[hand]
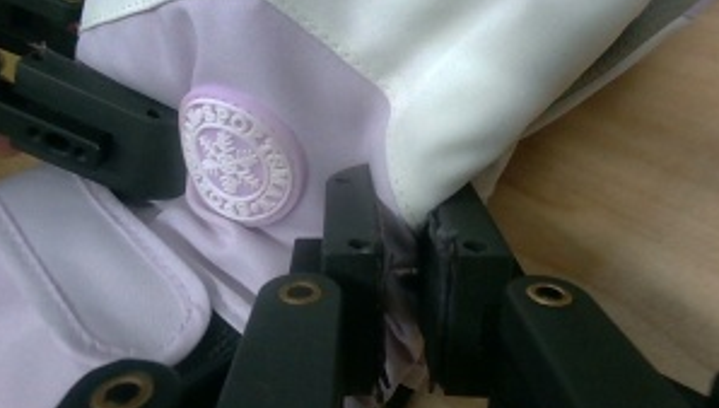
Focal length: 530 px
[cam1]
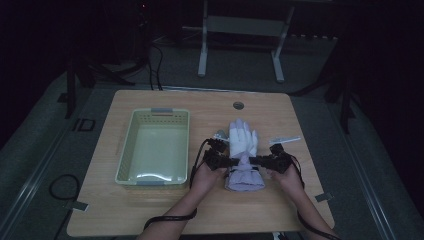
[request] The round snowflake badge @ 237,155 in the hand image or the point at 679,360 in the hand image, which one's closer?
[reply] the round snowflake badge @ 237,155 in the hand image
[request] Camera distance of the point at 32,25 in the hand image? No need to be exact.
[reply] 0.14 metres
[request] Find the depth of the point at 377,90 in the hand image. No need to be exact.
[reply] 0.09 metres
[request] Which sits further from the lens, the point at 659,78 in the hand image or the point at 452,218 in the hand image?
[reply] the point at 659,78 in the hand image
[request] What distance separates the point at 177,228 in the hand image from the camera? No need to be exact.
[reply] 0.11 metres
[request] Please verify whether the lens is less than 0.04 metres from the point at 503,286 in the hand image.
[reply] no
